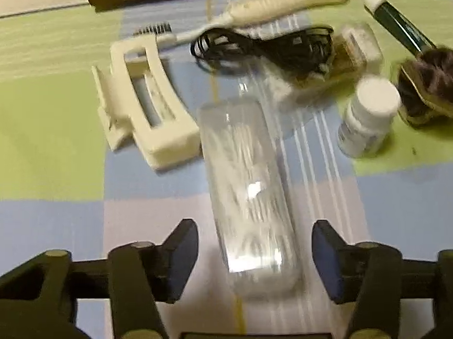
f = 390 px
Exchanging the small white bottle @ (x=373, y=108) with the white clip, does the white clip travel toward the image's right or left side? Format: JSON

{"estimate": "right"}

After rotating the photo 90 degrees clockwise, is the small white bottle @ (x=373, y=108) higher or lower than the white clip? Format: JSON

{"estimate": "lower"}

